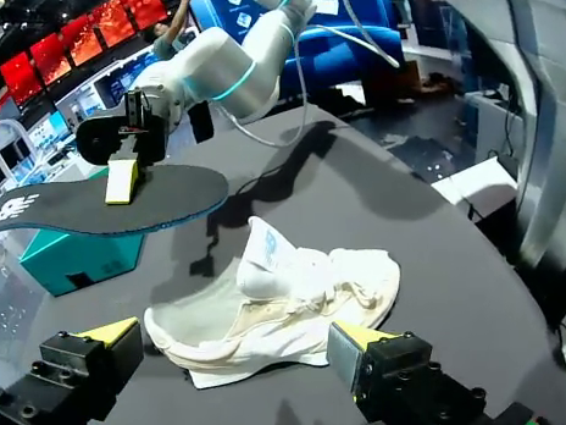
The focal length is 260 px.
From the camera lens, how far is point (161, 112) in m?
0.27

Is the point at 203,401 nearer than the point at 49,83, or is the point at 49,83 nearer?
the point at 203,401

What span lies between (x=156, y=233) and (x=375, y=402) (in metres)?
0.57

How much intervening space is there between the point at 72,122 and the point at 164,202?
6.90 metres

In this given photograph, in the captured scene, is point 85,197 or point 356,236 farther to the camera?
point 356,236

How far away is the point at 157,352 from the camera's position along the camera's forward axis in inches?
11.83

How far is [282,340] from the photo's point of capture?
227mm

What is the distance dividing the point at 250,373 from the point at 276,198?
1.132ft

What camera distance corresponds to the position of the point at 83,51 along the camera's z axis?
12.732ft

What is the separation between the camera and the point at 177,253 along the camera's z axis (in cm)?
46.8

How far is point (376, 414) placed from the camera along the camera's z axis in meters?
0.06

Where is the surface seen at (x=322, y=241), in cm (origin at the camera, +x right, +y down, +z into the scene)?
(6.3, 4.4, 40.4)

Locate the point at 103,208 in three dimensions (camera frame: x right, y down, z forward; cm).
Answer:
(-14.3, -0.6, 17.1)

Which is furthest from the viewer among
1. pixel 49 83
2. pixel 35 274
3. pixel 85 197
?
pixel 49 83

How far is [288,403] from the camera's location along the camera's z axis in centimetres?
22.3

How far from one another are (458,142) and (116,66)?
6.65 meters

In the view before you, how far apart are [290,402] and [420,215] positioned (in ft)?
1.11

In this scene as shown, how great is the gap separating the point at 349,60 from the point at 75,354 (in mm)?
2681

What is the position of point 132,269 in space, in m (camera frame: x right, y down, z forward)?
(-0.309, 0.116, 0.459)

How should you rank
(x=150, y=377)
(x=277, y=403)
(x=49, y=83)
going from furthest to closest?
1. (x=49, y=83)
2. (x=150, y=377)
3. (x=277, y=403)

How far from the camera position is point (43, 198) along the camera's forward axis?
158mm

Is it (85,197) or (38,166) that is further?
(38,166)

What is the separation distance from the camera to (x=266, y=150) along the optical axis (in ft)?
2.37
